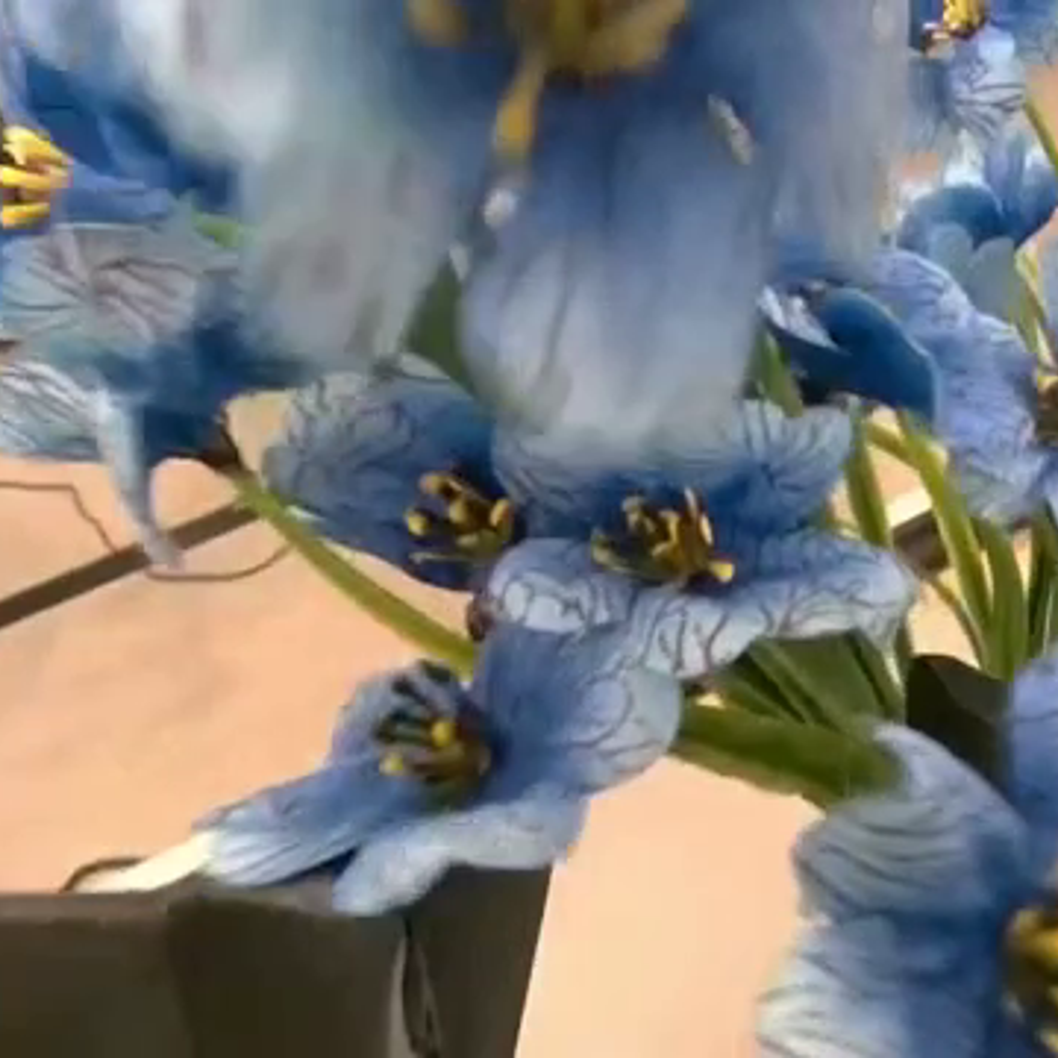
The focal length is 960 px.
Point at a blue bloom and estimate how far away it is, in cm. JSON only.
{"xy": [465, 768], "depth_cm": 7.8}
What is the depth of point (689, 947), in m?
0.323
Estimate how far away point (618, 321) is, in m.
0.078
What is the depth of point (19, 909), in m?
0.036
